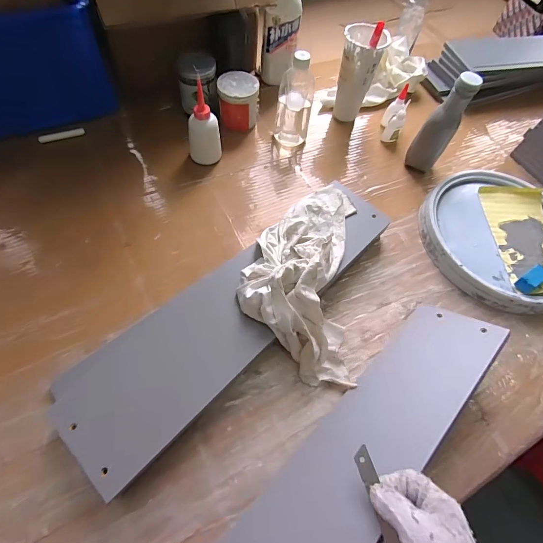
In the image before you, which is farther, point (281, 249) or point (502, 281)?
point (502, 281)

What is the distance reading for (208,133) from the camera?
2.137 ft

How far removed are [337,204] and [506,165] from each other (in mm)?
508

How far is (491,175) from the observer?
72.0 cm

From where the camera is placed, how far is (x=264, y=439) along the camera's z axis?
468mm

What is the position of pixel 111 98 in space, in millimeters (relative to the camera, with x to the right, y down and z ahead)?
(-346, -375, 733)

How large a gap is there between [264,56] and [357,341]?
690 millimetres

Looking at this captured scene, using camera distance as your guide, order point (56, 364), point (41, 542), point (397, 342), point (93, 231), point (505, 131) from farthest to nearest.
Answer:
point (505, 131) > point (93, 231) > point (397, 342) > point (56, 364) > point (41, 542)

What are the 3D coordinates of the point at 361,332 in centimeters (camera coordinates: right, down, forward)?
(14.3, 9.6, 55.6)

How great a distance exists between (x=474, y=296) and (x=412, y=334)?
0.508ft

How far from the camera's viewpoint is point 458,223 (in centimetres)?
67.2

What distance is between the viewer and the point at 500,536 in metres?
1.25

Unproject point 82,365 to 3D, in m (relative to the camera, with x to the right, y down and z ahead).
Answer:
(-0.254, 0.125, 0.472)

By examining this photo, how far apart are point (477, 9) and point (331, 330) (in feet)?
4.79

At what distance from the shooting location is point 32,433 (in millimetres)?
449

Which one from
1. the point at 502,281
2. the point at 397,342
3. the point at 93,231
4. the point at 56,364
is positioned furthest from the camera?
the point at 93,231

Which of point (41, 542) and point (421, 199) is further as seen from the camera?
point (421, 199)

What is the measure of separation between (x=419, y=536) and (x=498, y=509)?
1.31m

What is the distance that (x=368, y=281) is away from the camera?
60.0 centimetres

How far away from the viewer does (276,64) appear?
80.3cm

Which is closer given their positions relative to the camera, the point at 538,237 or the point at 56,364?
the point at 56,364

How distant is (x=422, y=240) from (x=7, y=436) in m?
0.71

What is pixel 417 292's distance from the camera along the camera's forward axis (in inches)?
23.88
